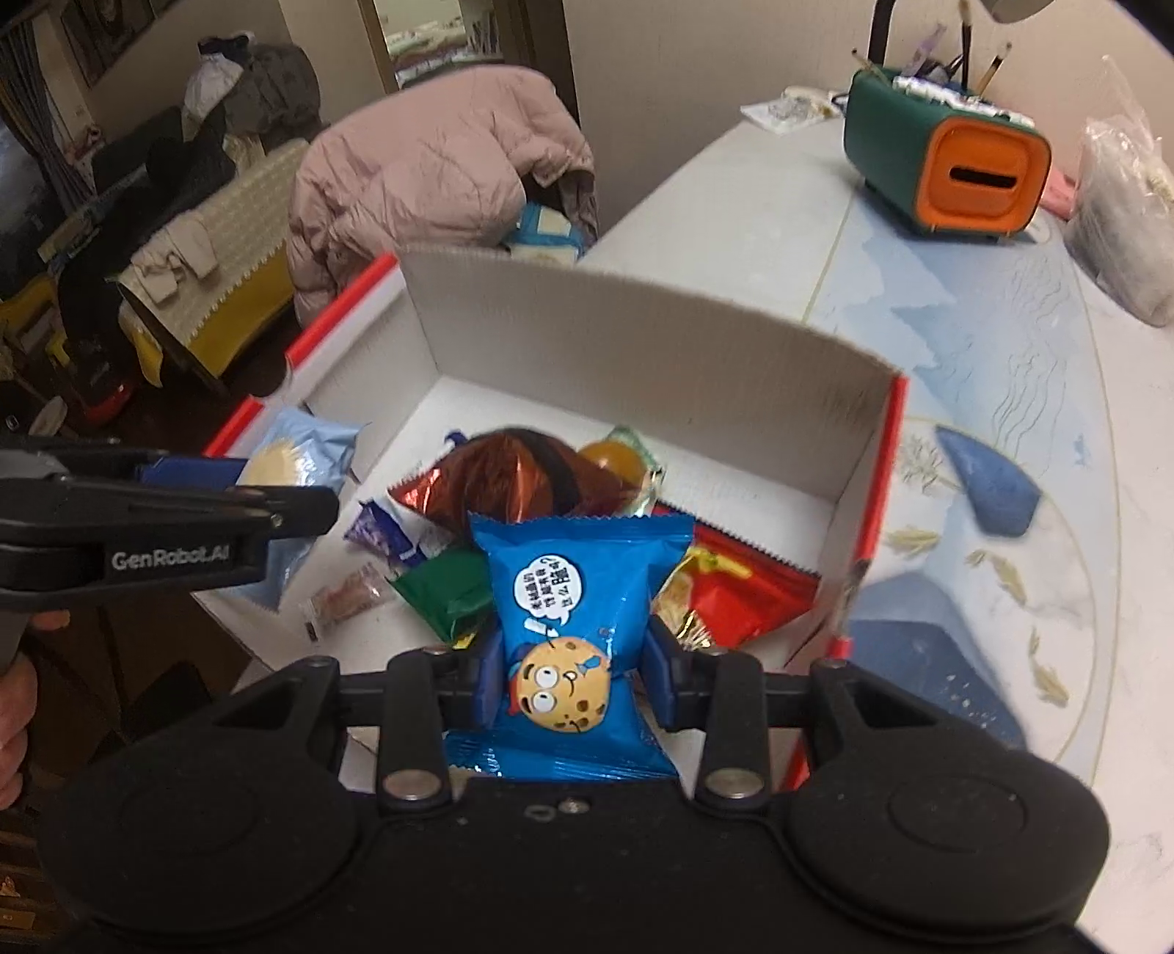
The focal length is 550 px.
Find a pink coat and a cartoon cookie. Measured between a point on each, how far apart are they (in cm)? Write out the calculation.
Pink coat: pixel (430, 164), depth ≈ 72.5 cm
Cartoon cookie: pixel (560, 680), depth ≈ 12.2 cm
Difference in the image plane ≈ 61.5 cm
Depth difference = 72.5 − 12.2 = 60.3 cm
Total distance = √(difference in the image plane² + depth difference²) = √(61.5² + 60.3²) = 86.1 cm
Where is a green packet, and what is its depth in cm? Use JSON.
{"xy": [450, 591], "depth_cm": 24.6}
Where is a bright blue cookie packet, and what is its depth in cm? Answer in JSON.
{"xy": [577, 584], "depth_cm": 13.8}
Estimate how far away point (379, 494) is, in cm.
32.2
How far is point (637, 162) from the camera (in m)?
1.041
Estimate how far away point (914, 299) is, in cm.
36.5
